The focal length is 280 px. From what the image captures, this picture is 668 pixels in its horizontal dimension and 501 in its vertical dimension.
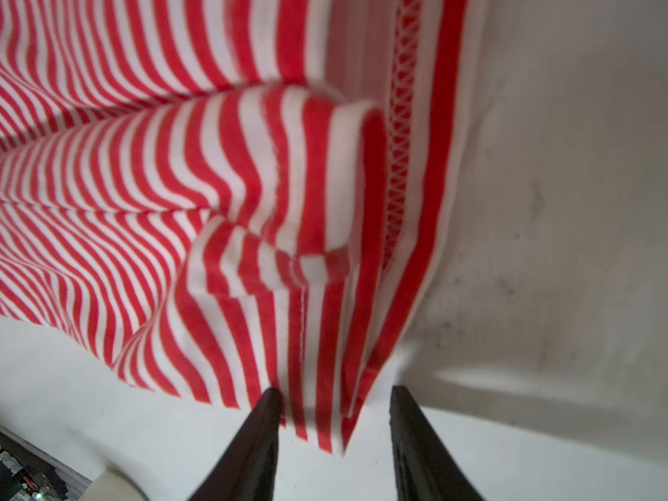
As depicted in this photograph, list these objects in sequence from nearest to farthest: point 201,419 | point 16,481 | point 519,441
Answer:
point 519,441
point 201,419
point 16,481

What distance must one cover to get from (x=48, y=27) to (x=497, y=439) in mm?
182

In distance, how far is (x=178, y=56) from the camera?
66 mm

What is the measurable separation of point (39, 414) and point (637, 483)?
18.62 inches

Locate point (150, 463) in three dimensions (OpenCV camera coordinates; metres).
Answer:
(-0.150, 0.163, 0.232)

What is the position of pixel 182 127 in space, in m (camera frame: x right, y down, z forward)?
(-0.039, -0.029, 0.070)

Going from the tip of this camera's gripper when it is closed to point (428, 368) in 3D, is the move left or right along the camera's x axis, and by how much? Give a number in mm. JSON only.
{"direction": "right", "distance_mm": 32}

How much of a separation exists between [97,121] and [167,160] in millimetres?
41

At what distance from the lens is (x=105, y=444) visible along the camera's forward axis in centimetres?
25.8

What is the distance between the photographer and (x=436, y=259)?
7.3 centimetres

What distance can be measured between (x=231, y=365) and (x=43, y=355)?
0.752 feet

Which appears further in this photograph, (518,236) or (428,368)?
(428,368)

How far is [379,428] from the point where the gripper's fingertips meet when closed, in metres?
0.029

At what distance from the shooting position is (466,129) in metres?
0.060

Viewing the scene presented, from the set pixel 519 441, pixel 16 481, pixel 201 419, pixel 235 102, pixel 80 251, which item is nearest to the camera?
pixel 235 102

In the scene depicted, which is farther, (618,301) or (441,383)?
(441,383)

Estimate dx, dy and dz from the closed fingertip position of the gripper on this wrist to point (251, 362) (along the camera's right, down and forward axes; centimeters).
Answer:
(-2.9, -1.1, 0.6)

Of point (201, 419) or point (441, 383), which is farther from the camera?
point (201, 419)

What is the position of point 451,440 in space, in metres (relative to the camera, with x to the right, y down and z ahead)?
(0.041, 0.062, 0.099)

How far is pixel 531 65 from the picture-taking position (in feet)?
0.172

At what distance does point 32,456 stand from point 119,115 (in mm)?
555

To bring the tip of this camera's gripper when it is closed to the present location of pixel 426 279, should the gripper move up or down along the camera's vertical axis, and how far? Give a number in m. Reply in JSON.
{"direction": "up", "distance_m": 0.041}

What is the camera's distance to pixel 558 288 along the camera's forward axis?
0.067 metres

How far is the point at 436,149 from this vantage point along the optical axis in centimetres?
6.3

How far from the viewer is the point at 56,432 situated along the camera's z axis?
0.309 meters

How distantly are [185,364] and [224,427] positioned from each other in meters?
0.074

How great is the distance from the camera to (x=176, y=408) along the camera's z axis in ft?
0.561
